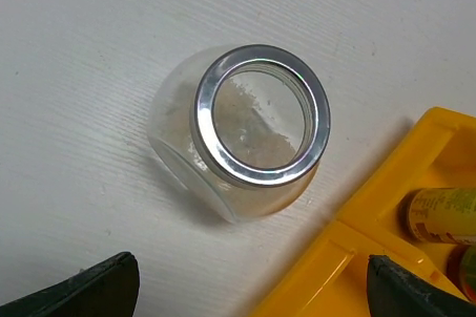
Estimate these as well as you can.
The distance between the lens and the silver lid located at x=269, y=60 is 8 inches.
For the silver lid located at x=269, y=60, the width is 3 inches.
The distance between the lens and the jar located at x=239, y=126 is 8 inches.
